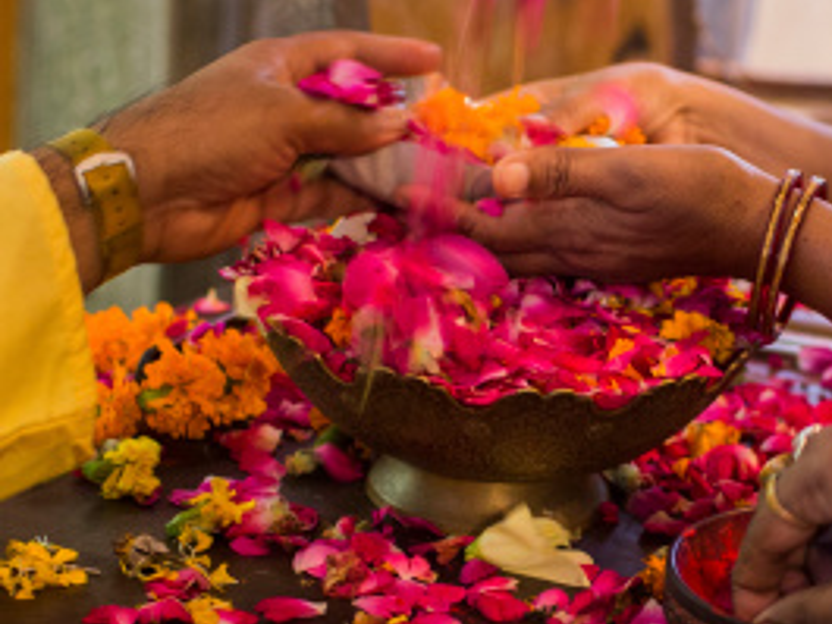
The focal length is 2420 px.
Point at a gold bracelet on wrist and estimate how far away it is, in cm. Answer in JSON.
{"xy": [780, 255], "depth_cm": 93.2}
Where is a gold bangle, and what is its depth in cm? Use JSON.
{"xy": [767, 258], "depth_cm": 93.4}
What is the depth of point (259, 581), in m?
0.897
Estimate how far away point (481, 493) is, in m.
0.936
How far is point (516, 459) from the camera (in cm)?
90.1
